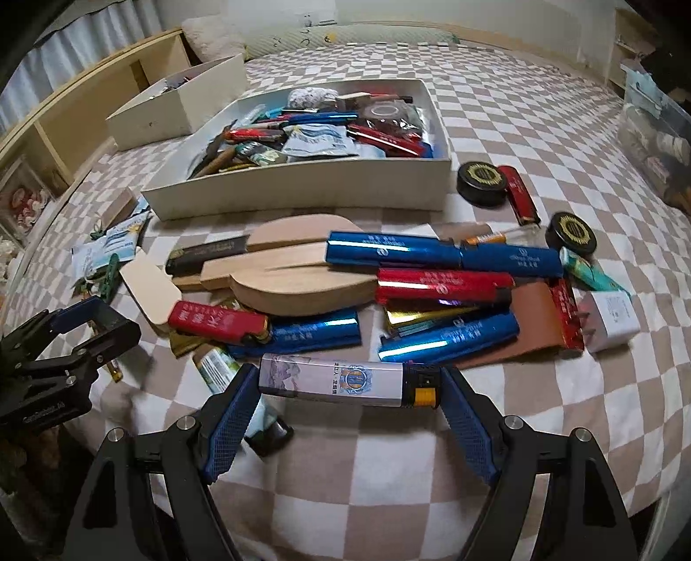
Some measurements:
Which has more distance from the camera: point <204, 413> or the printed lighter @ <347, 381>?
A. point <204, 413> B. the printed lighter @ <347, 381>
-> B
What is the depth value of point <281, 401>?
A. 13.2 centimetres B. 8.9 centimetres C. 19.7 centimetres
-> A
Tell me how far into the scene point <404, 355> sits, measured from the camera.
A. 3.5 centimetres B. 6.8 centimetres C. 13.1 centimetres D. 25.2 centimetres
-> C
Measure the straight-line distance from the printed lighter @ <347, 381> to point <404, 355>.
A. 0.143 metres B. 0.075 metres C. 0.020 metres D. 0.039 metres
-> D
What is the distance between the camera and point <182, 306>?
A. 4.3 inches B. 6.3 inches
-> B
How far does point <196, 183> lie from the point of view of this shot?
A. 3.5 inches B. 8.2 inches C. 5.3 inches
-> B
